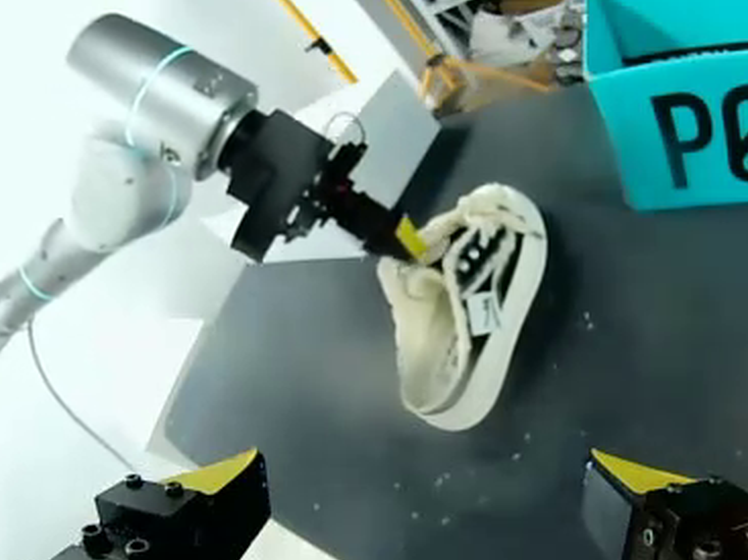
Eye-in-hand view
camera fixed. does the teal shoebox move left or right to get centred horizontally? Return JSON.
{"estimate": "left"}
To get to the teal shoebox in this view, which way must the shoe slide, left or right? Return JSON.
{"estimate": "right"}
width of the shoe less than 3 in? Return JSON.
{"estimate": false}
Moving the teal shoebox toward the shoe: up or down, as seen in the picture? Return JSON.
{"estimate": "down"}
